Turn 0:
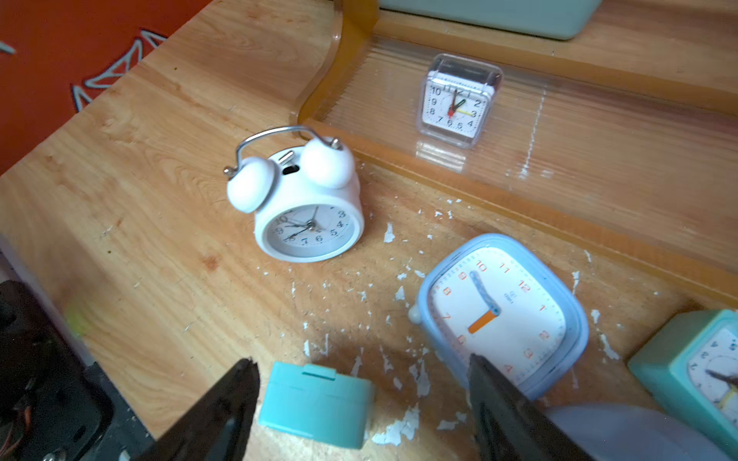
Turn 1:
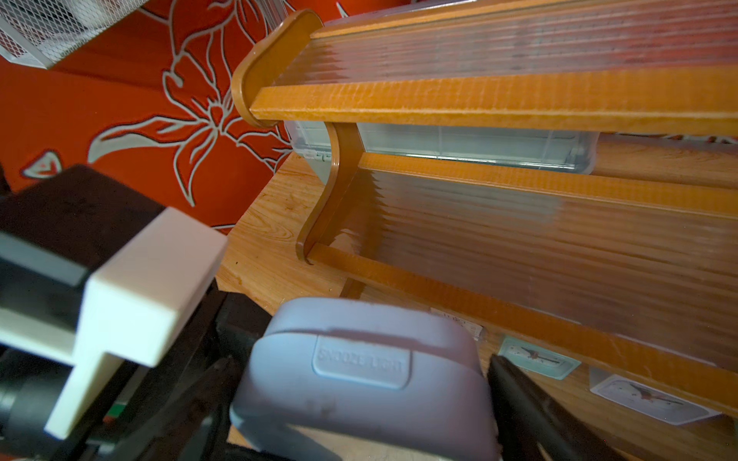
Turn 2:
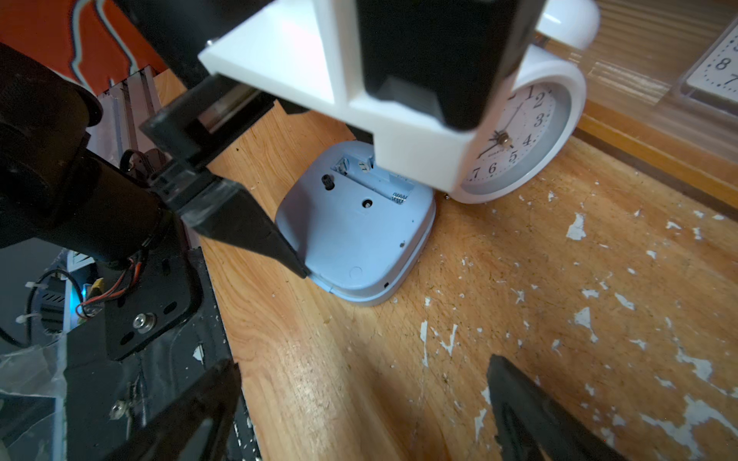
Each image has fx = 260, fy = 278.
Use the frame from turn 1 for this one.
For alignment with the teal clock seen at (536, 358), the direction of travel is right.
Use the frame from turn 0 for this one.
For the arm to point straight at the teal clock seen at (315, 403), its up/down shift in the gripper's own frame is 2.3 inches down.
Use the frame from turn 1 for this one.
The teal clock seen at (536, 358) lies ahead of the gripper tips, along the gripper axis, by 4.5 inches.
